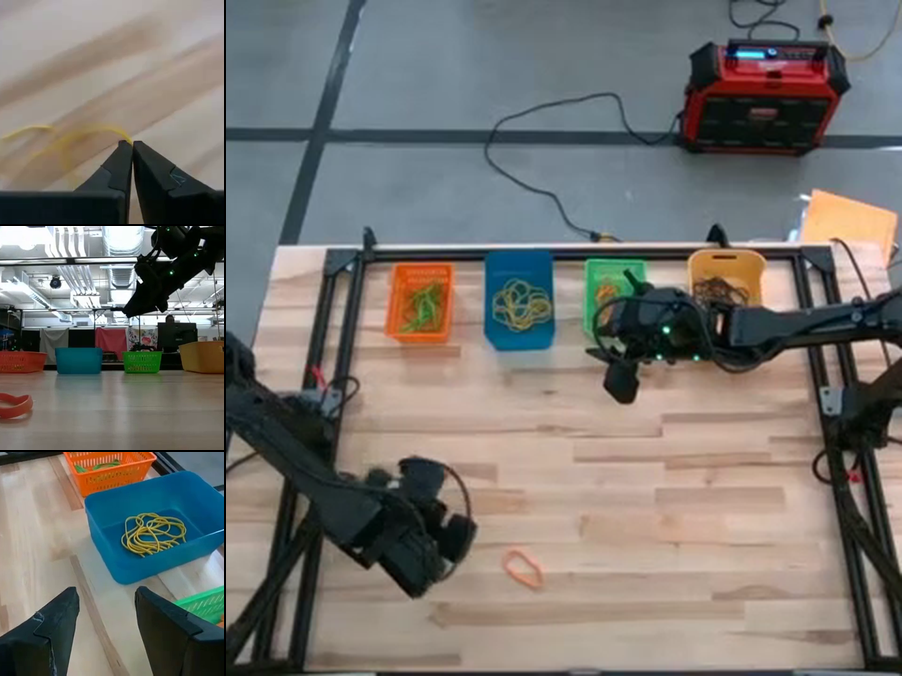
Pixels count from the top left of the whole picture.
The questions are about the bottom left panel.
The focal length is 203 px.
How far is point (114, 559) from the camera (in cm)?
23.3
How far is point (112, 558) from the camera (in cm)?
24.0
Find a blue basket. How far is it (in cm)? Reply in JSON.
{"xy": [166, 520], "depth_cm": 33.2}
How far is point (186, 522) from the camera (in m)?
0.338
